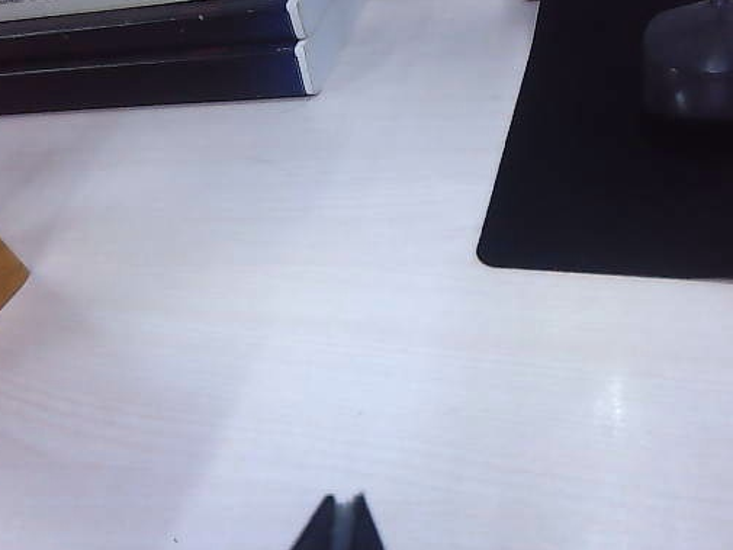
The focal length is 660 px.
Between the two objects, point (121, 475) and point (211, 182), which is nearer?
point (121, 475)

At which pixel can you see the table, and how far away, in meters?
[369,341], 0.247 meters

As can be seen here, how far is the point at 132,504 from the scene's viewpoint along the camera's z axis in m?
0.226

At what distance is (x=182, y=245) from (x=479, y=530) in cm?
19.0

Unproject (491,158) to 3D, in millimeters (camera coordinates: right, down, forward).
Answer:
(58, -54, 301)

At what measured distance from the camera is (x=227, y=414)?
0.241 m

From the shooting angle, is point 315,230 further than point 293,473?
Yes

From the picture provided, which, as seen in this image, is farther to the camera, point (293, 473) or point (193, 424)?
point (193, 424)

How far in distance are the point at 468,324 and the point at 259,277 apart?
96mm

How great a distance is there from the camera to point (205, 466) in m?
0.229

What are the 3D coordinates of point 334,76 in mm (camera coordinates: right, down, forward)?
(-19, -117, 387)

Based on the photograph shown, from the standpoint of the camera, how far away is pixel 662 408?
0.661ft

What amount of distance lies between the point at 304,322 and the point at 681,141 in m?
0.177

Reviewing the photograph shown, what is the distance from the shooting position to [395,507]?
0.664 ft

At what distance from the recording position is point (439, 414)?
0.720 ft

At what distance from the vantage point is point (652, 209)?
254mm

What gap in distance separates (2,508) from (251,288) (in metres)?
0.116

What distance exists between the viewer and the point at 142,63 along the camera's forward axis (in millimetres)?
394
